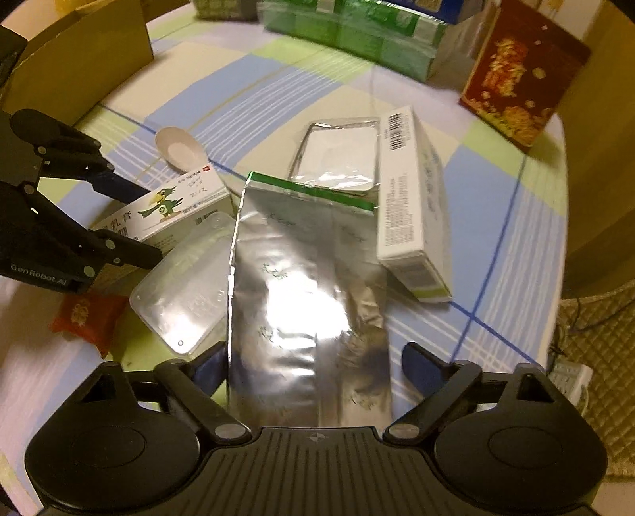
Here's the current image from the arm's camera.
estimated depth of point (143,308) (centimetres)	15.3
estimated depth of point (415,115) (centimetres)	17.9
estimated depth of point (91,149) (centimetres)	15.9
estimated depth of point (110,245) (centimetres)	14.3
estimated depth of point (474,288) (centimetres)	20.4
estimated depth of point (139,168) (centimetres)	22.7
